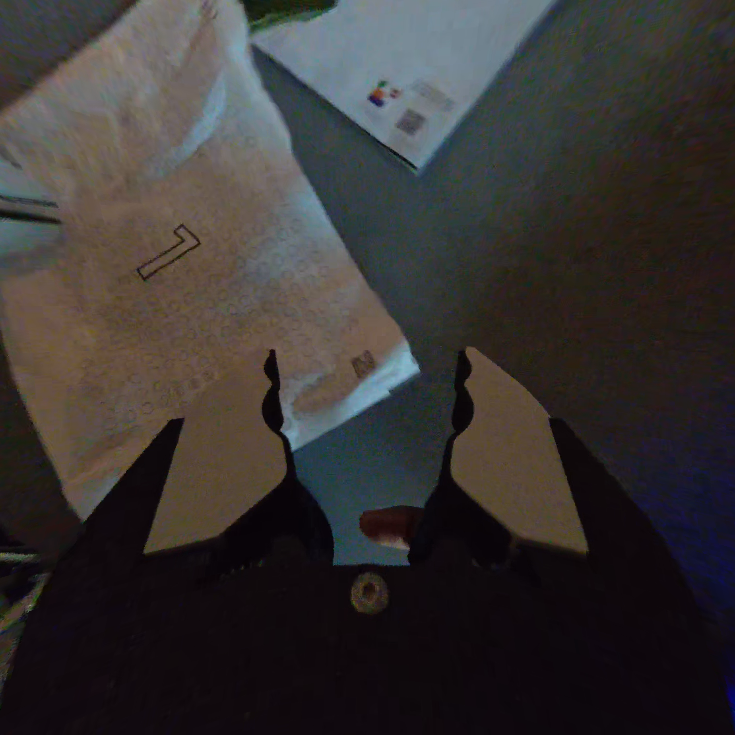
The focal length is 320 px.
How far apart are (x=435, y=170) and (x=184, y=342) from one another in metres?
0.169

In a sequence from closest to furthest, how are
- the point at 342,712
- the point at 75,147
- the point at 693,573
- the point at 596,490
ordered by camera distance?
the point at 342,712 < the point at 596,490 < the point at 693,573 < the point at 75,147

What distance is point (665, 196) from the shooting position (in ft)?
0.532

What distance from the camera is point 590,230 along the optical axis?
0.165 m

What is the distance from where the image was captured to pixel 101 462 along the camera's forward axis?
0.169 m

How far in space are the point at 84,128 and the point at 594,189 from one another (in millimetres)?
287

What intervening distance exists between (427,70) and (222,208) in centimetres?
13.4

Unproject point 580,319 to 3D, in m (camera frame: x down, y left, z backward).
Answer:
(-0.025, -0.111, -0.165)

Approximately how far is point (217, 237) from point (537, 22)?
205 millimetres

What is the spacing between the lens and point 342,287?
6.89 inches

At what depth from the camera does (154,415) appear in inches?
7.17

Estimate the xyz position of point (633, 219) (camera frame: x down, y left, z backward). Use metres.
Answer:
(-0.076, -0.136, -0.163)

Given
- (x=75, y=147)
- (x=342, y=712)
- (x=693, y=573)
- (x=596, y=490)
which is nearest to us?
(x=342, y=712)

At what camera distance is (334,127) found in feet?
0.584

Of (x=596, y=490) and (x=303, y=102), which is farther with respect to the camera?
(x=303, y=102)

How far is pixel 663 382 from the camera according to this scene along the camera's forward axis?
0.160m

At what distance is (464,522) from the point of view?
69 mm

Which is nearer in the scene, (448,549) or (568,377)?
(448,549)

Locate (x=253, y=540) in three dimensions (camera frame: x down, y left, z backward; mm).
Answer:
(35, 24, -66)

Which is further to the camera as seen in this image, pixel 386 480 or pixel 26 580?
pixel 26 580

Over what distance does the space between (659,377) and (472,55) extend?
19.4 cm

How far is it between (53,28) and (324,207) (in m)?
0.194

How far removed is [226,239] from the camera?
0.601 feet
